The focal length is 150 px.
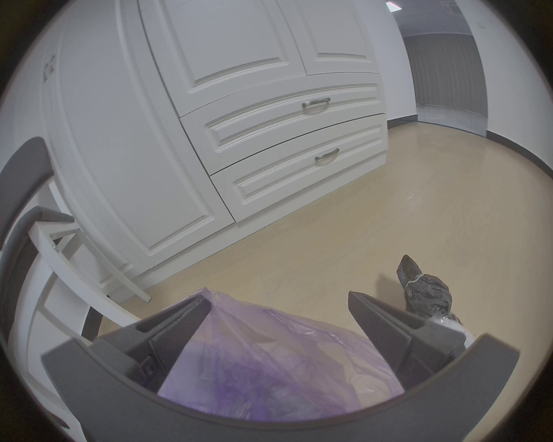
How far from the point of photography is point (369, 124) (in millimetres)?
495

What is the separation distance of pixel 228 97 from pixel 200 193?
0.282 meters

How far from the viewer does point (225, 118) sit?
13.40 inches

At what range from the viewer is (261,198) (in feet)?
1.628

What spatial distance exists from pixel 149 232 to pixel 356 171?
84.9 centimetres

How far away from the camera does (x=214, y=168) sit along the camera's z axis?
1.299 ft

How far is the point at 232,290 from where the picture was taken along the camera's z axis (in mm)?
396

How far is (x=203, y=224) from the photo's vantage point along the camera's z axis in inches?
18.43

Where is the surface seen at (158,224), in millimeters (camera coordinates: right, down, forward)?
(-384, 12, 408)

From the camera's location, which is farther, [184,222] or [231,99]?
[184,222]

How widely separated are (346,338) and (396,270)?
189 mm

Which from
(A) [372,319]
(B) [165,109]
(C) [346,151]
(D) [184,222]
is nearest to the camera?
(A) [372,319]

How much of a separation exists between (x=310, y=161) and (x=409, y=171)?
51.1 cm

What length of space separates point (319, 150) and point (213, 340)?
2.195ft

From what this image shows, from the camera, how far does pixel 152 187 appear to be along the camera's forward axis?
351 millimetres

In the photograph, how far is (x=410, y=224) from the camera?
0.347 meters

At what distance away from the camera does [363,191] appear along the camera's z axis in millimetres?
538

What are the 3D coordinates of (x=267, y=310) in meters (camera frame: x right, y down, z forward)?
(-0.021, 0.211, 0.321)

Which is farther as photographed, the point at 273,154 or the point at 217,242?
the point at 217,242

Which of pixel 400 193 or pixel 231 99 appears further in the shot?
pixel 400 193

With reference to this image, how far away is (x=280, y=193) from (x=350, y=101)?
0.439 meters

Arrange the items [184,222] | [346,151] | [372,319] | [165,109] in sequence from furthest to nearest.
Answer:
[346,151] → [184,222] → [165,109] → [372,319]

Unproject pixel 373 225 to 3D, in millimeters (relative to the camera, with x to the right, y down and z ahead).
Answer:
(291, 12, 403)
